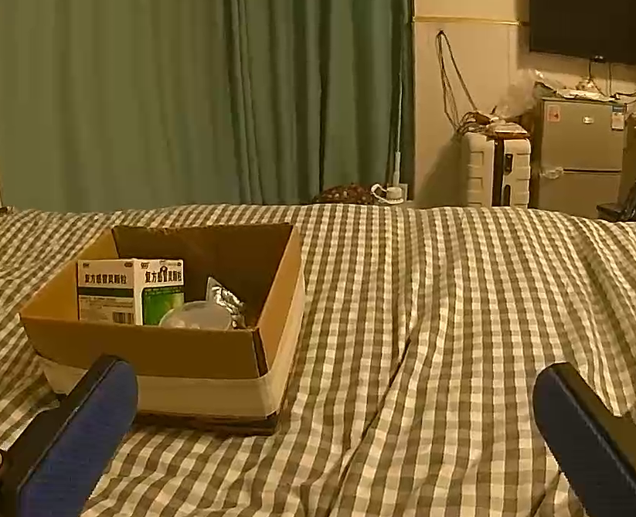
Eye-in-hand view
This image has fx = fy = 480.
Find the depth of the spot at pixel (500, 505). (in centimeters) About 25.3 centimeters from the camera.
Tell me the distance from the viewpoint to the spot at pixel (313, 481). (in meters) 0.318 meters, roughly.
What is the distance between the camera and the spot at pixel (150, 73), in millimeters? I'd estimate 1538 millimeters.
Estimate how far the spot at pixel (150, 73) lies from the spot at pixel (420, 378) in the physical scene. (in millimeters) They're about 1534 millimeters apart.
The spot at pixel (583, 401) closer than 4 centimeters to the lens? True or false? false
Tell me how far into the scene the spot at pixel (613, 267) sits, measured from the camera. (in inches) Looks like 20.8 inches.
